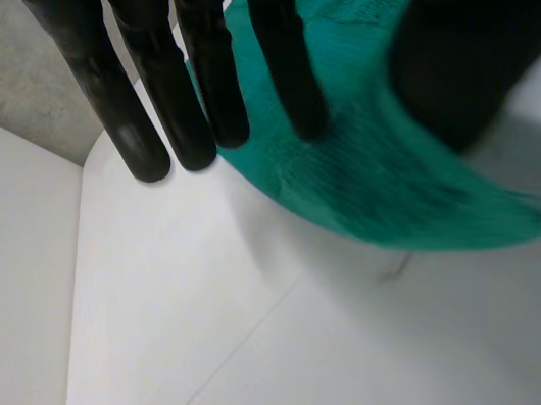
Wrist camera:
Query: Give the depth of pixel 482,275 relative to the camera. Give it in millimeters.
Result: Roughly 123 millimeters.
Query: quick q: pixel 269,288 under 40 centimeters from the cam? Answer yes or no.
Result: Yes.
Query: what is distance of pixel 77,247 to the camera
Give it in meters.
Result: Roughly 0.485 meters.
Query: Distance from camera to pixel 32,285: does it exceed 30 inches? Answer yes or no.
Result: No.
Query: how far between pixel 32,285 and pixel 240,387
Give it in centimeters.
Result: Roughly 31.7 centimeters.
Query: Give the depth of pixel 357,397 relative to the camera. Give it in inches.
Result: Roughly 5.4 inches.
